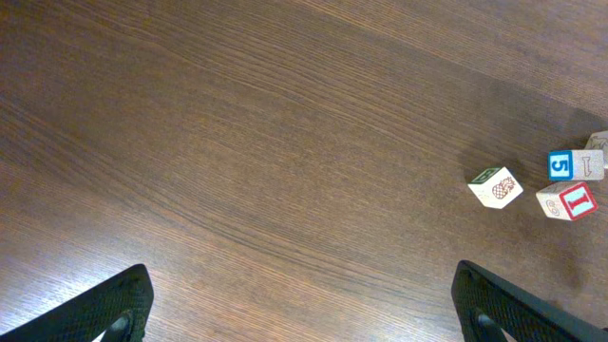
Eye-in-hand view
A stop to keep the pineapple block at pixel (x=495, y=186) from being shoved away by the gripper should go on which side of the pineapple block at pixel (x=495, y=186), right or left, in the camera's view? right
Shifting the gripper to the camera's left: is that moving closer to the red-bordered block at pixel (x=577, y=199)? no
